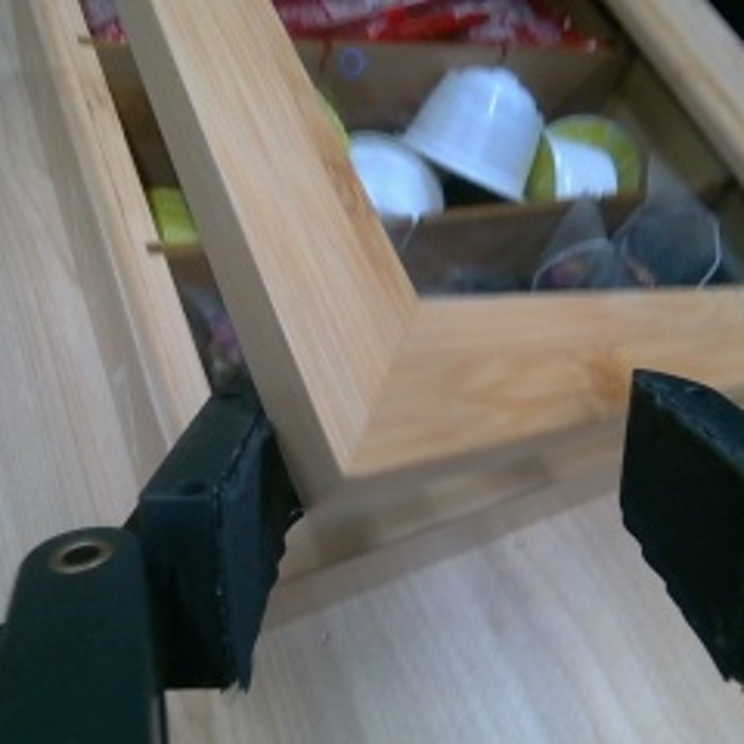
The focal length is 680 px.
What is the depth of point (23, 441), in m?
0.19
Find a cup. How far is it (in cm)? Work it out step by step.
Location: (475, 131)
Edge pixels: (430, 96), (535, 149)
Apparent size = sqrt((535 - 430)^2 + (149 - 96)^2) = 118 px
Physical size: about 4.0 cm
Depth = focal length * physical size / apparent size = 680 * 4.0 / 118 = 23.1 cm
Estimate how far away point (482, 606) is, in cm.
21.5
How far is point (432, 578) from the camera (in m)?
0.21
